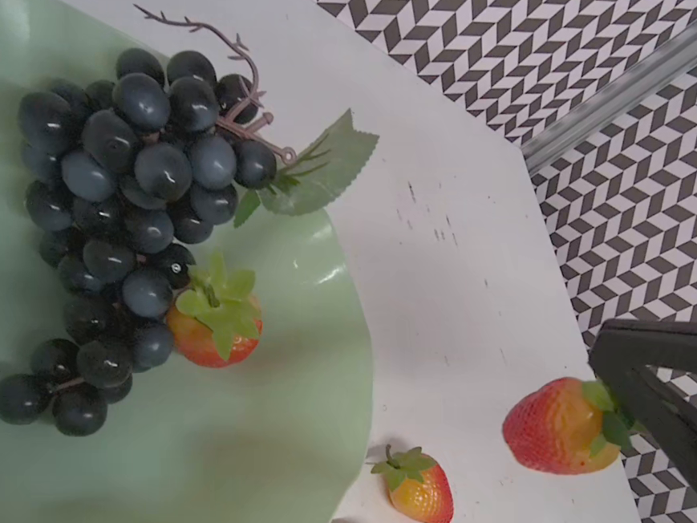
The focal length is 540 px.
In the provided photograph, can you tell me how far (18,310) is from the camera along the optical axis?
0.215 meters

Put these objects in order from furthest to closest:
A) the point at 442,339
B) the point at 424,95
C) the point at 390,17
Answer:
the point at 424,95 → the point at 390,17 → the point at 442,339

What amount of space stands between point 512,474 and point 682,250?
407mm

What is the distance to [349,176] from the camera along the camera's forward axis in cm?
23.0

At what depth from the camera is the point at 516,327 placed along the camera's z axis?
1.790ft

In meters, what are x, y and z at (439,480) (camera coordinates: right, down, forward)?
(0.057, 0.126, 0.313)

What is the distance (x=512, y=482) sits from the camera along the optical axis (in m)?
0.424

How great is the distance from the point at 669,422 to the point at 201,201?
0.618ft

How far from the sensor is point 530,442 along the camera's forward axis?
0.200m

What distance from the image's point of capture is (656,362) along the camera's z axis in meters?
0.180

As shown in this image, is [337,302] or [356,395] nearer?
[356,395]

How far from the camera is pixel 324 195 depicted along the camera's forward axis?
0.761 ft

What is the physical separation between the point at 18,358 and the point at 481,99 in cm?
61.9

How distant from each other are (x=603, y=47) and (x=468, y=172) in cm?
23.9

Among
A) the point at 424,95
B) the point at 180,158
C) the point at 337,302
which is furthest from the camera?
the point at 424,95

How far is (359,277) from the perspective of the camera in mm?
390

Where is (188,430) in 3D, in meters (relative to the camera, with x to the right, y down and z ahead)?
(-0.071, 0.073, 0.239)

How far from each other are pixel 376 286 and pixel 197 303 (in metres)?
0.202

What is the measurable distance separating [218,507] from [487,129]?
2.052ft

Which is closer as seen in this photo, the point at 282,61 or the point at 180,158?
the point at 180,158

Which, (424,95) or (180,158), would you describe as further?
(424,95)

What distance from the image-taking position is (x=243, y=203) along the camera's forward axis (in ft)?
0.798

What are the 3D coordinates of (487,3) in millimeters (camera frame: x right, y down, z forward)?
(146, -245, 591)
